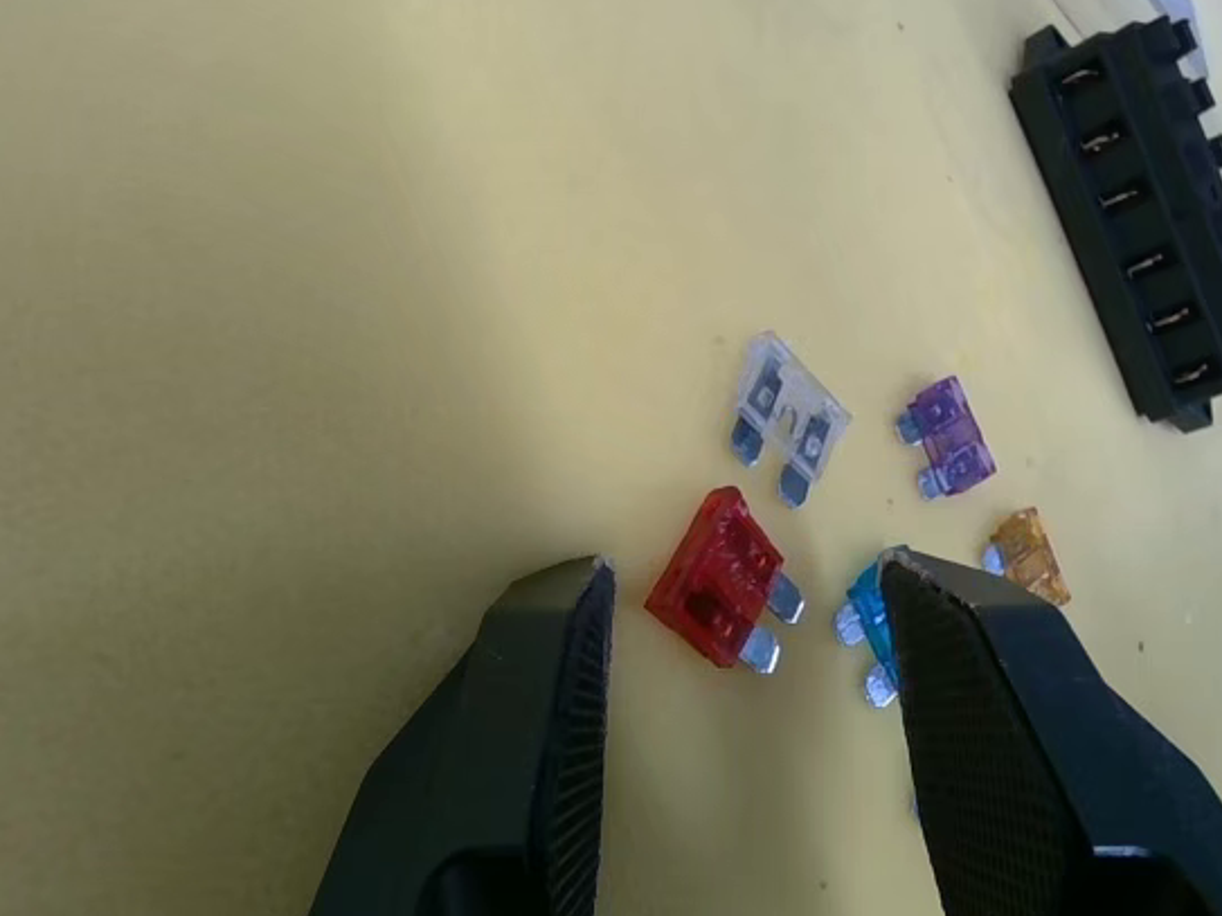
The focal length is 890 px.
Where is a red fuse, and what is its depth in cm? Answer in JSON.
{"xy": [721, 579], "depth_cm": 10.6}
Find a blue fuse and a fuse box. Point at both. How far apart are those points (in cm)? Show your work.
Blue fuse: pixel (867, 617), depth ≈ 12.5 cm
Fuse box: pixel (1153, 219), depth ≈ 21.4 cm
Gap across the image ≈ 12.5 cm
Depth gap = 21.4 - 12.5 = 8.9 cm
Distance = sqrt(gap across the image^2 + depth gap^2) = sqrt(12.5^2 + 8.9^2) = 15.3 cm
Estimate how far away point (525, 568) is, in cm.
9.3
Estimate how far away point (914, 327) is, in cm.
15.9
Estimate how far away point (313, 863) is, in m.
0.073
